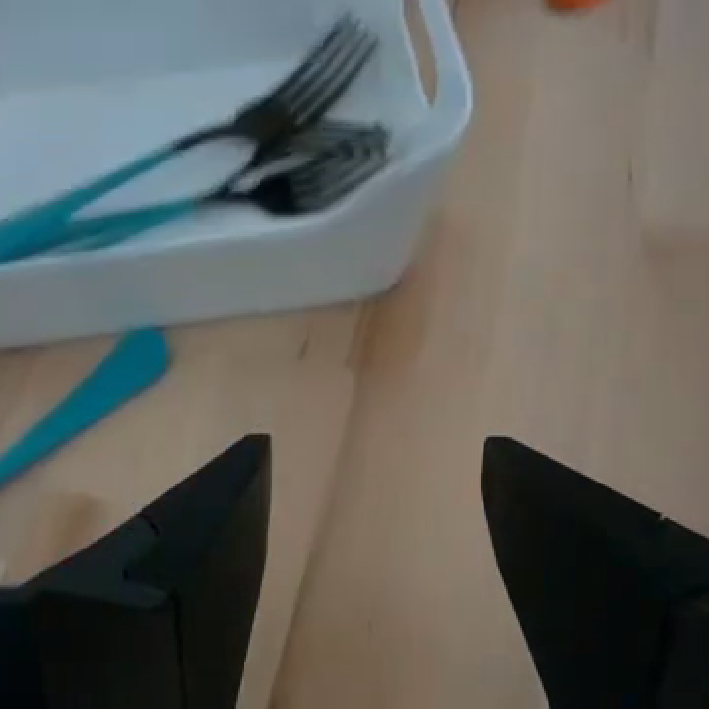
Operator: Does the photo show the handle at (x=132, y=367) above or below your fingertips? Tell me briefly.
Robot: In the photo, the handle at (x=132, y=367) is above the fingertips.
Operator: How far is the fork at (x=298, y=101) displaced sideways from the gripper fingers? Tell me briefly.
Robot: From here, 0.9in left.
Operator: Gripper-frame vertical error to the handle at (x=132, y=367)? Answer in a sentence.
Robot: Move 0.9in down.
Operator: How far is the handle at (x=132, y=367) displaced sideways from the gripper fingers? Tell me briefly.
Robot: From here, 3.1in left.
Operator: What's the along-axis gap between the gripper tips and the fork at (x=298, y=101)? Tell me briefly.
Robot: 7.4in or so.
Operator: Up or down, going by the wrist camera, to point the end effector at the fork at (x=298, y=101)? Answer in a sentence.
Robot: I'd say up.
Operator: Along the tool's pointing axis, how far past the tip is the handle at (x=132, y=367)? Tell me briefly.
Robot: 4.5in more.
